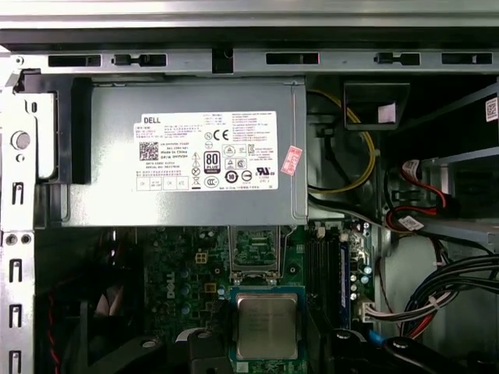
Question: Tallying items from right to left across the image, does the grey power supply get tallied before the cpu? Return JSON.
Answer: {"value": "no"}

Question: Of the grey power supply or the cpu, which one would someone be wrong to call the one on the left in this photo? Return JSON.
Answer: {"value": "the cpu"}

